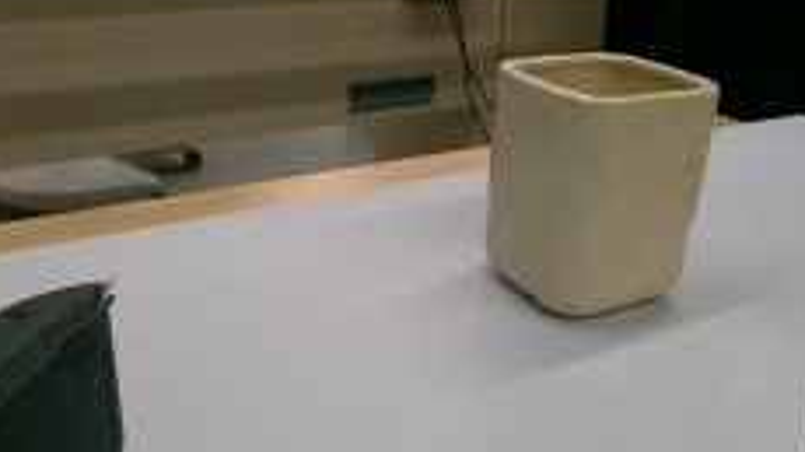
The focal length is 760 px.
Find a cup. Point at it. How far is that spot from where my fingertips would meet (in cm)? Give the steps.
Where the fingertips would meet: pixel (454, 316), depth ≈ 11.4 cm
Cup: pixel (607, 117), depth ≈ 31.1 cm
Forward = object depth - fingertip depth = 31.1 - 11.4 = 19.7 cm
Right of the fingertips ≈ 7.9 cm
Down from the fingertips ≈ -6.8 cm
Straight-line distance = √(forward² + right² + down²) = √(19.7² + 7.9² + (-6.8)²) = 22.3 cm
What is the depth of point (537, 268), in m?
0.358
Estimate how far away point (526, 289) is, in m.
0.370
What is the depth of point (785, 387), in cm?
31.8
